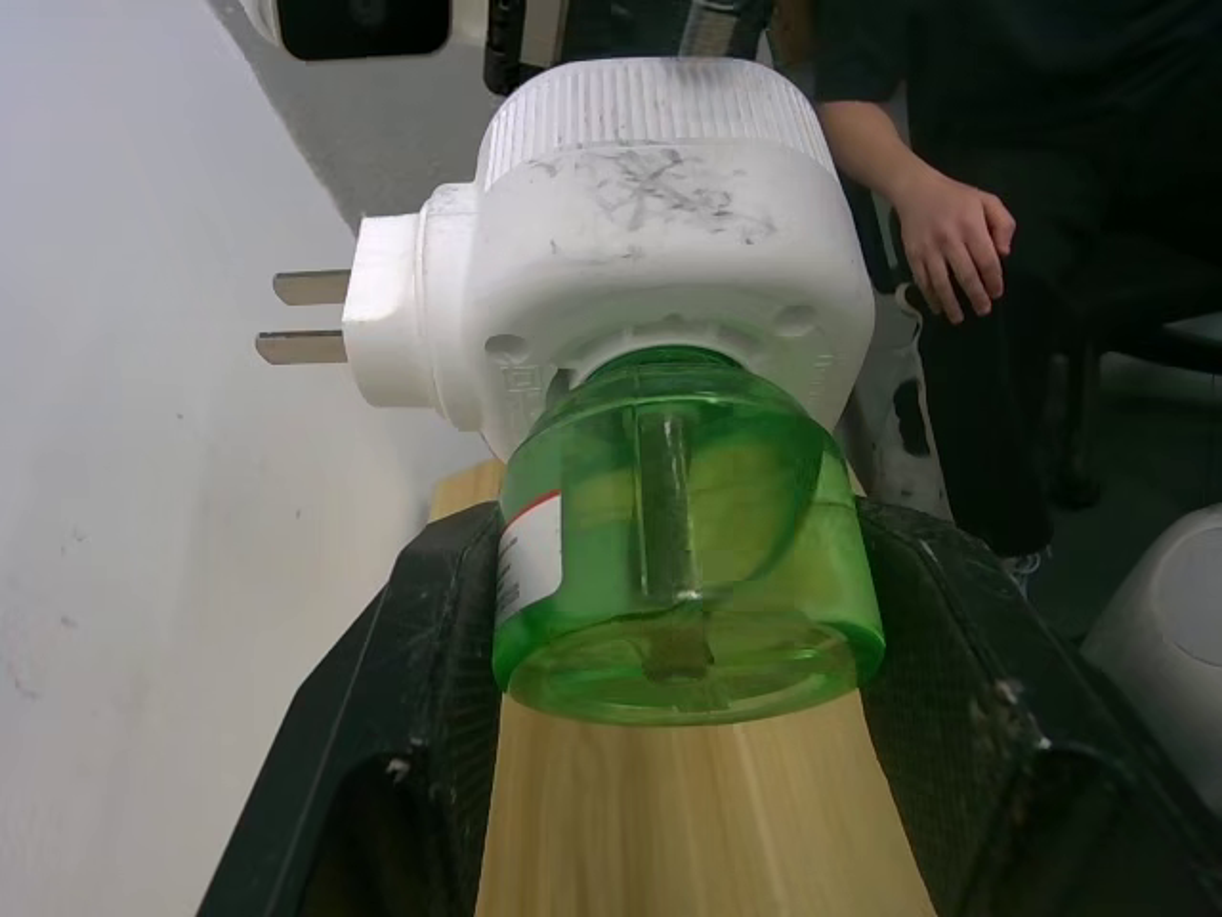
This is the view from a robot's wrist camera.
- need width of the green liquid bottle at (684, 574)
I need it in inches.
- Around 1.4 inches across.
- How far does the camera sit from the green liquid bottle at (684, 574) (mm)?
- About 65 millimeters.
